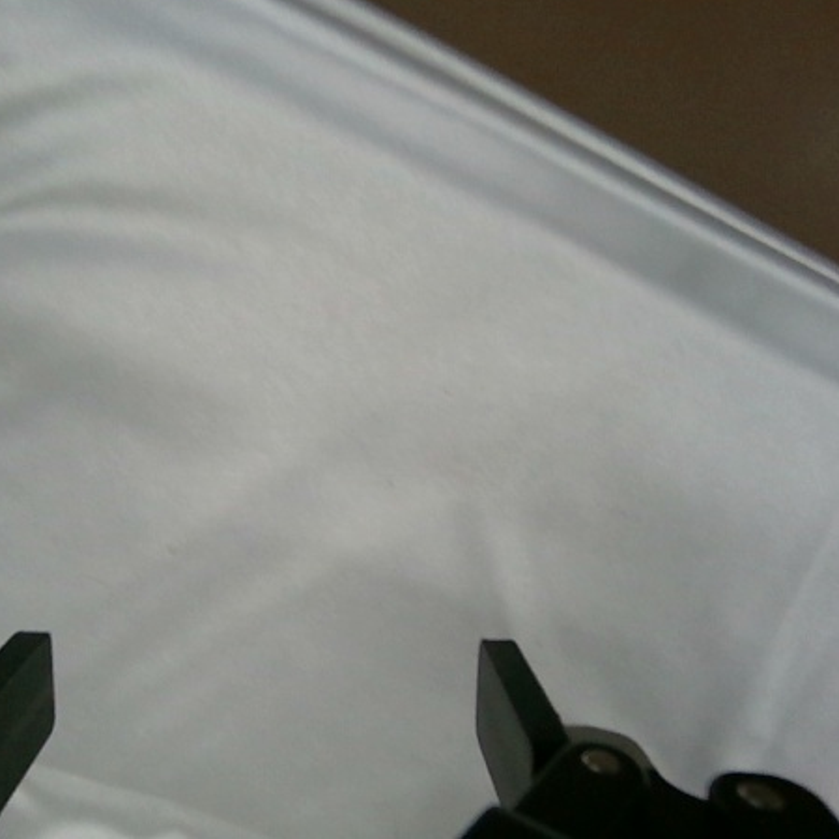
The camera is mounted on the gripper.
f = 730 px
### For alignment with the cloth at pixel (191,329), is a left correction of the hand required? (Y/N)
Y.

### To center the gripper's aim on the cloth, which vertical direction in the camera picture? Answer in a sentence.
It's up.

### What is the depth value of the cloth? Tell me briefly.
311 millimetres.

